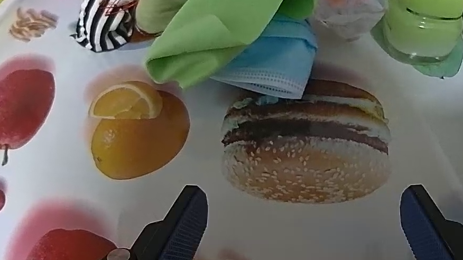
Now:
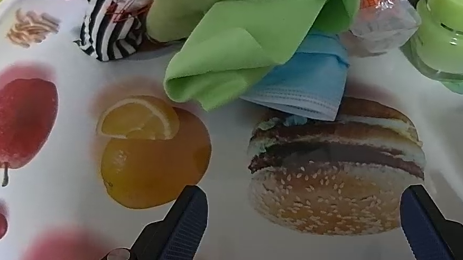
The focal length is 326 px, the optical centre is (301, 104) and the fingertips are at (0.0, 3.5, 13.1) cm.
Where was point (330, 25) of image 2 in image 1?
[298, 12]
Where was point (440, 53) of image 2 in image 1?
[409, 37]
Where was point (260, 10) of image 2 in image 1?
out of view
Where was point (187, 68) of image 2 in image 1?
[164, 49]
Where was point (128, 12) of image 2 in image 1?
[118, 6]
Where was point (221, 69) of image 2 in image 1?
[193, 49]
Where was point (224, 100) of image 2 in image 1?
[198, 78]
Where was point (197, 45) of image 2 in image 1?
[175, 30]
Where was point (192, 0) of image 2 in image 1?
out of view
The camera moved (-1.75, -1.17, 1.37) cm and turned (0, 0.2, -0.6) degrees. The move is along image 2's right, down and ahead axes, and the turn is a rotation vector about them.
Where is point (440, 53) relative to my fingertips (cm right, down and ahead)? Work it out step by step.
Match in image 1: (409, 37)
Lens distortion: too large to triangulate
Estimated depth: about 18.8 cm
Right of the camera: about 8.7 cm
Down from the camera: about -3.2 cm
Offset = (right, down, depth) - fingertips = (8.7, -3.2, 18.8) - (0.0, 3.5, 13.1) = (8.7, -6.7, 5.7) cm
Between the fingers? no
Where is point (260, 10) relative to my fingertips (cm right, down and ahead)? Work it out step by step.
Match in image 1: out of view, so can't triangulate
Estimated depth: about 15.1 cm
Right of the camera = (x - centre x) * depth / focal length = (260 - 301) * 15.1 / 326 = -1.9 cm
Down from the camera = (y - centre y) * depth / focal length = (10 - 104) * 15.1 / 326 = -4.4 cm
Offset = (right, down, depth) - fingertips = (-1.9, -4.4, 15.1) - (0.0, 3.5, 13.1) = (-1.9, -7.9, 2.0) cm
Between the fingers? no
